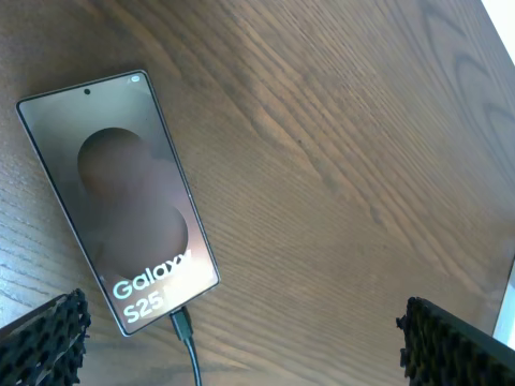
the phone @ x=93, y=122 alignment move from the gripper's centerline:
left 10 cm, then up 2 cm
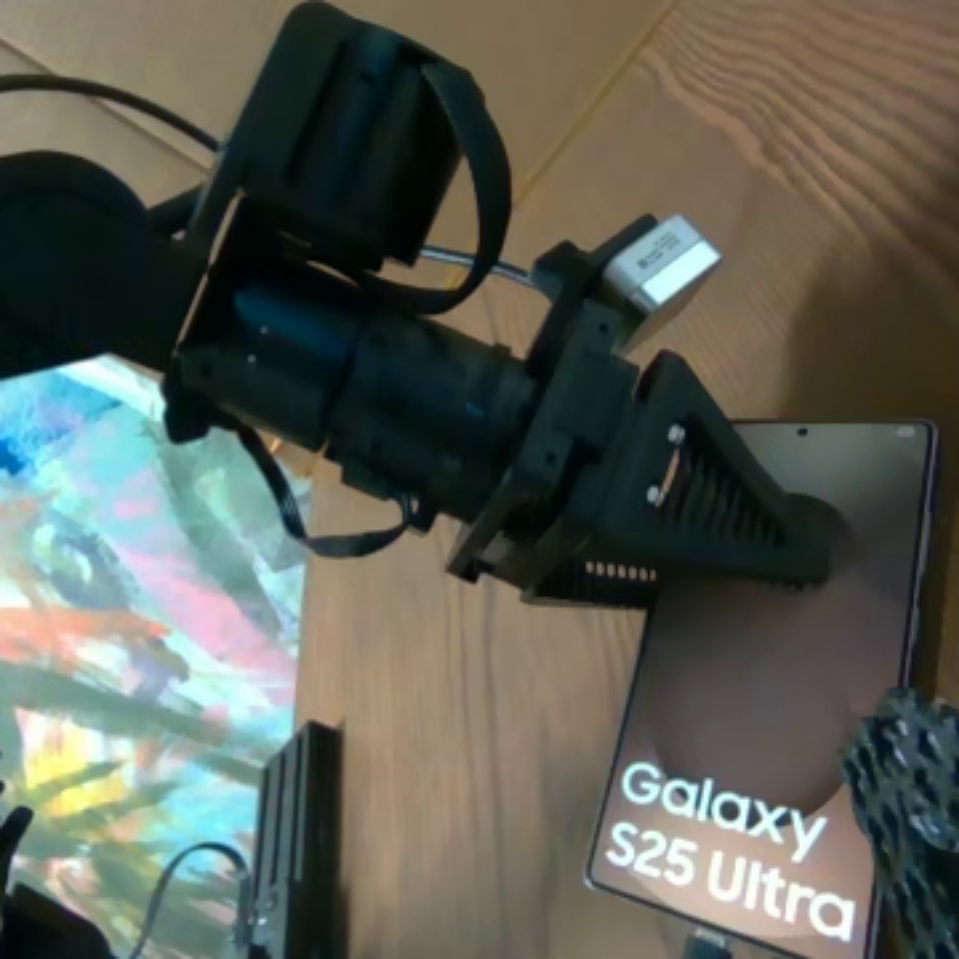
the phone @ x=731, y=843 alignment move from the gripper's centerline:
right 9 cm, then down 12 cm
